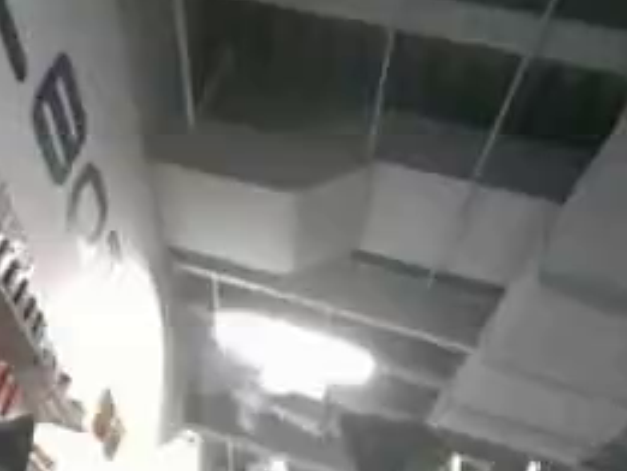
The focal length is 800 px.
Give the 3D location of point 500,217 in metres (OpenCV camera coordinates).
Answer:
(1.042, -0.101, 4.860)

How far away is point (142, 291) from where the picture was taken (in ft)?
18.318

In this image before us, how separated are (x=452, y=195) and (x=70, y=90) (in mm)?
2349

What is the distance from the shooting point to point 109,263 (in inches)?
184.78

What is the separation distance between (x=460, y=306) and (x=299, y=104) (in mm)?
1963

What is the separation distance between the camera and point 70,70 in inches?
134.97

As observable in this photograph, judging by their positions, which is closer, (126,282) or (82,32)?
(82,32)

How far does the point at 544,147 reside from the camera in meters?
4.724

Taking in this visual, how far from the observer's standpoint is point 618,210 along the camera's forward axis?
3.772 metres

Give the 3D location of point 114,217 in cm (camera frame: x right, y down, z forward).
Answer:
(-117.6, -10.7, 457.8)

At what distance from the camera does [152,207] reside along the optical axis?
525.7 cm

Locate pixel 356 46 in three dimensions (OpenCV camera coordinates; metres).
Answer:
(0.219, -1.047, 4.569)

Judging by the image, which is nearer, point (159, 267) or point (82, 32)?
point (82, 32)

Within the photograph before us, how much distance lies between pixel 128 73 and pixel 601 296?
2728 millimetres

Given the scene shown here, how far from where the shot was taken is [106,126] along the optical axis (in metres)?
4.056

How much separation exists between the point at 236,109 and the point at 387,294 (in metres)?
1.876

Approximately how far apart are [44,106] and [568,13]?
2.182 m

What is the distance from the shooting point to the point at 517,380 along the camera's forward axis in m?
5.770

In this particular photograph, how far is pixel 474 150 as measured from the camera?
4.780 metres

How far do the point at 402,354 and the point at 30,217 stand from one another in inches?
155.93
